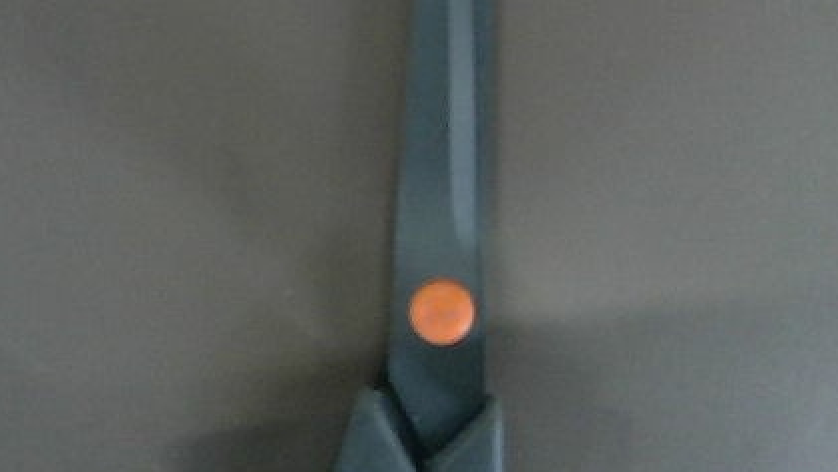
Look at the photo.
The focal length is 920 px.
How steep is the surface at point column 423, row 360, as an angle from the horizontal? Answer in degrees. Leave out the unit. 6
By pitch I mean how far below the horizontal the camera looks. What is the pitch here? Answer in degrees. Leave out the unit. 73
